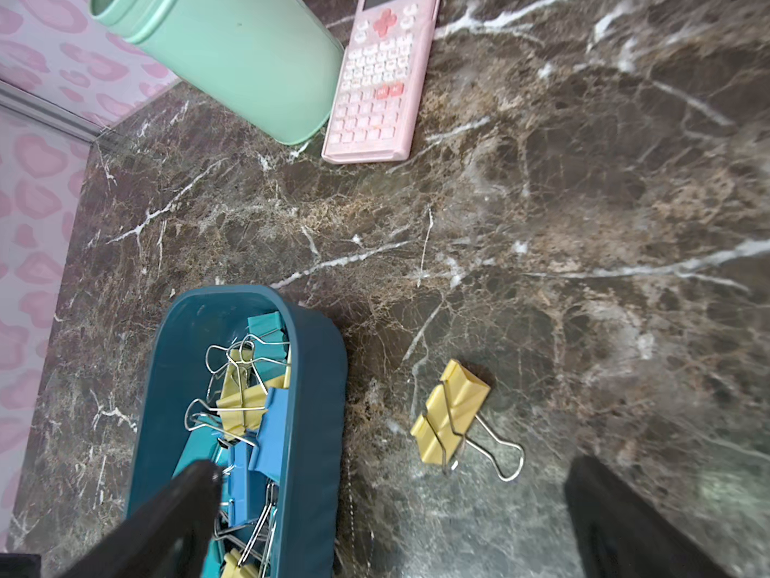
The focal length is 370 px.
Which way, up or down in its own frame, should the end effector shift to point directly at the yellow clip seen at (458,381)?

down

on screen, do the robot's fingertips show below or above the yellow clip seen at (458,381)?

below

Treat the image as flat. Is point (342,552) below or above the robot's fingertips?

below

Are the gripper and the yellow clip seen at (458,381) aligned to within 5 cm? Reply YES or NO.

NO

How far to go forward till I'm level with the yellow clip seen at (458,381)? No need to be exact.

about 4 in

